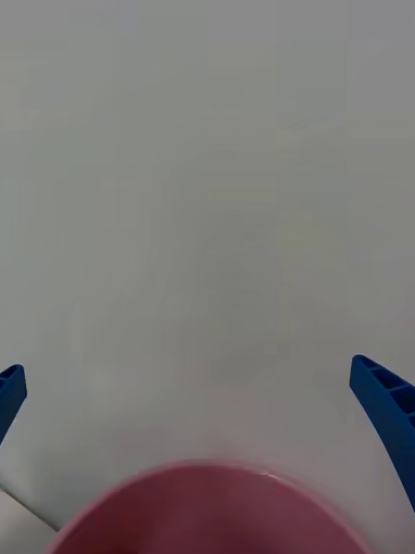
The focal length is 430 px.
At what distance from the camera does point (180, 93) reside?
20.1 centimetres

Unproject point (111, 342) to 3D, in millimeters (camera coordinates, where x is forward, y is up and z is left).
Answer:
(297, -45, 67)

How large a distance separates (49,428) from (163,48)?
328mm

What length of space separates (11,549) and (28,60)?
44.8 cm

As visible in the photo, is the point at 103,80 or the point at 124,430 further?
the point at 124,430

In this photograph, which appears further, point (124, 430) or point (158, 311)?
point (124, 430)

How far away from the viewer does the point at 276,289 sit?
0.713ft

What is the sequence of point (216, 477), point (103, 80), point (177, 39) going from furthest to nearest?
point (216, 477)
point (103, 80)
point (177, 39)

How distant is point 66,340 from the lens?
12.70 inches

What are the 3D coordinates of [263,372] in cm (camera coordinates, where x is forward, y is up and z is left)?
(24.1, -5.2, -3.1)

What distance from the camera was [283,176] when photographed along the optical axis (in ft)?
0.639

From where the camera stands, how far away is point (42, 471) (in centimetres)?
40.9

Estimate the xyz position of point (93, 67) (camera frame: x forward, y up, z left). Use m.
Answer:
(0.218, 0.112, 0.061)

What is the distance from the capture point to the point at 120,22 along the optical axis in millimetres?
202

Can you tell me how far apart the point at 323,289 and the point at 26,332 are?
0.819 feet

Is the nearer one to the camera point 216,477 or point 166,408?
point 216,477

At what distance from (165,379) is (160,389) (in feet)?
0.036

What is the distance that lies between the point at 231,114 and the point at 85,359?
0.213 meters

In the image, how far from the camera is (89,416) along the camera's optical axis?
34.4 centimetres

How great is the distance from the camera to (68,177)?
257 mm

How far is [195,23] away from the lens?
0.186 metres

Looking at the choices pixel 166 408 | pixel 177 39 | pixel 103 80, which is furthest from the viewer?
pixel 166 408

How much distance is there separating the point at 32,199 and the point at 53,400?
176 millimetres
